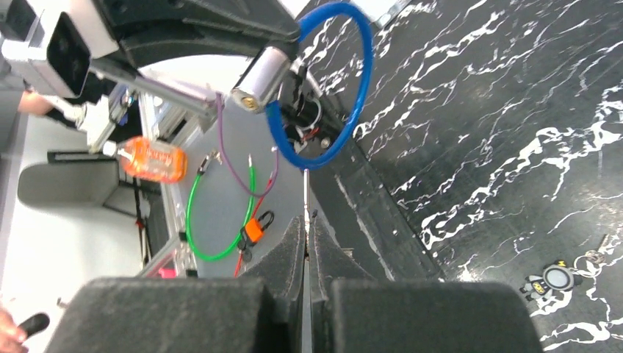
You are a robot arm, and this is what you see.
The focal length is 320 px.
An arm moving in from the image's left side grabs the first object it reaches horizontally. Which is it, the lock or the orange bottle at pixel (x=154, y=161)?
the orange bottle
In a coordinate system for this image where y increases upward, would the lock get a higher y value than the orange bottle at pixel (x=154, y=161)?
no
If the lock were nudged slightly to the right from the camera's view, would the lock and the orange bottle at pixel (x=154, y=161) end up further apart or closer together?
further apart
